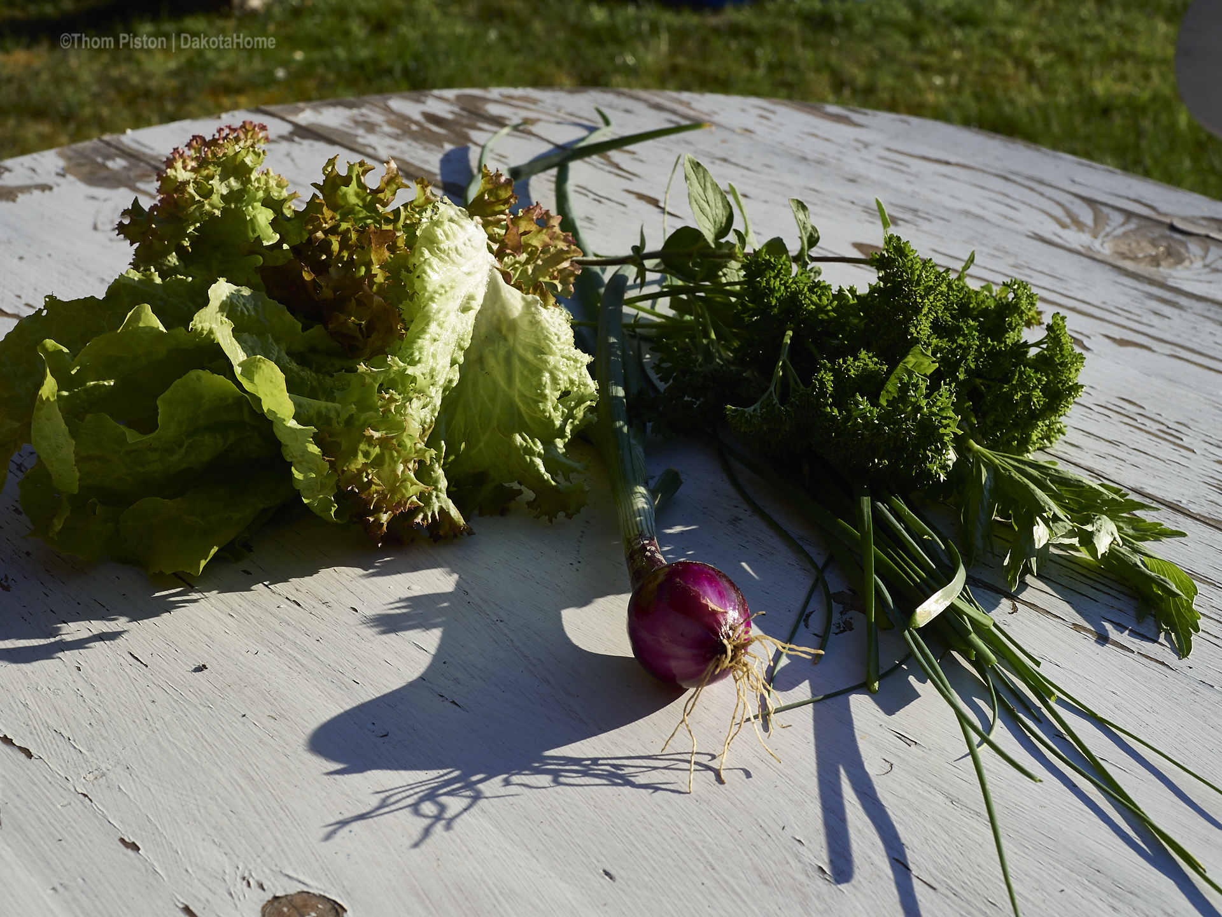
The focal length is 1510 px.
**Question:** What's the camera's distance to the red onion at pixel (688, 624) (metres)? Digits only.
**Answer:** 0.64

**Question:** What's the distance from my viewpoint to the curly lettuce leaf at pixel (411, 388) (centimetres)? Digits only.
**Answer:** 68

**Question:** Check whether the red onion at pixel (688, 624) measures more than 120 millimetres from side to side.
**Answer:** No

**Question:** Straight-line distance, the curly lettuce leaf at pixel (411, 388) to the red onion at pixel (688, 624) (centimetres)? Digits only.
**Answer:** 16

